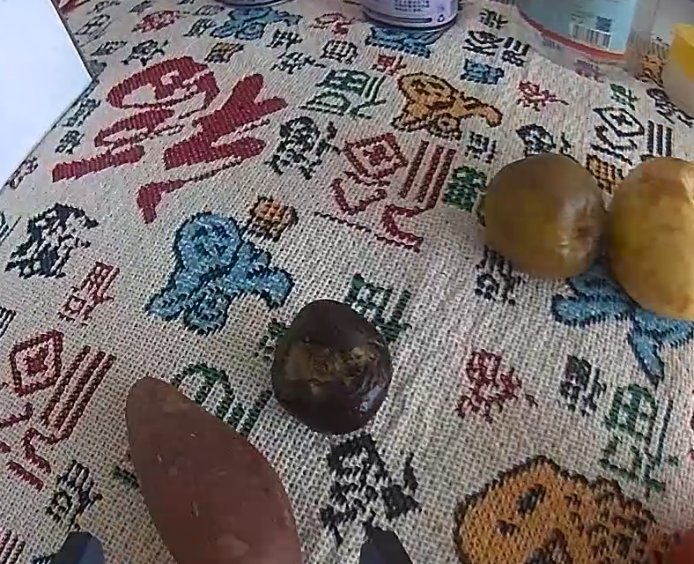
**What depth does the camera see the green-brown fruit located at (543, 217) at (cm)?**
18

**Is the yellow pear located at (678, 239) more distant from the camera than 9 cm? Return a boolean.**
true

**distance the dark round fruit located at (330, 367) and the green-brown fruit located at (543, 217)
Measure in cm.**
9

